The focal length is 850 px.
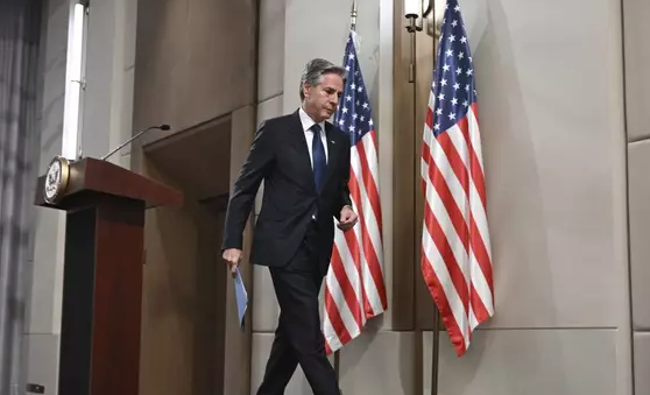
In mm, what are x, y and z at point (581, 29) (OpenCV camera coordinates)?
(1142, -746, 3837)

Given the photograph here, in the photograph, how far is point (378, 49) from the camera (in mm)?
4797

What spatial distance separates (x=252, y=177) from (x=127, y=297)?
0.70 meters

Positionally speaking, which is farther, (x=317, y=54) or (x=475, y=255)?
(x=317, y=54)

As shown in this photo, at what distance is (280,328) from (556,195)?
1.42 metres

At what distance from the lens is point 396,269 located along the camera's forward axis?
4479 mm

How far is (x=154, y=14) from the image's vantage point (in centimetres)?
704

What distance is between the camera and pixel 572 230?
12.3 feet

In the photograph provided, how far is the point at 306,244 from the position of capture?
10.8ft

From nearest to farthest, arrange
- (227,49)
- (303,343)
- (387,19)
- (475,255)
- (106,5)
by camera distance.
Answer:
(303,343)
(475,255)
(387,19)
(227,49)
(106,5)

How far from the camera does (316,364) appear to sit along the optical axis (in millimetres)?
3114

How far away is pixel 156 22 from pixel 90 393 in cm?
466

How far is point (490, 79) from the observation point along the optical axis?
421 cm

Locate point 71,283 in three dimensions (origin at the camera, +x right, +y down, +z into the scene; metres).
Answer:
(-0.92, 0.31, 3.08)

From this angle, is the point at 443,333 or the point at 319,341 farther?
the point at 443,333

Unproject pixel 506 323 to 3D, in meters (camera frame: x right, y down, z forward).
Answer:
(0.84, 0.58, 3.96)

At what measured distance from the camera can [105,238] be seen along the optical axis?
9.74 feet

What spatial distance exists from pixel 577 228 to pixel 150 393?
408 centimetres

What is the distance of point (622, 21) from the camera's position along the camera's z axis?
3769mm

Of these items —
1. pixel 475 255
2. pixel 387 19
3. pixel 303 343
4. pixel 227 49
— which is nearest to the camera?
pixel 303 343

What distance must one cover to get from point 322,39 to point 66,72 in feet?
12.6

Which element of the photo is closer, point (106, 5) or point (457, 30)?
point (457, 30)

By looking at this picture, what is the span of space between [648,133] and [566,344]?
0.96m
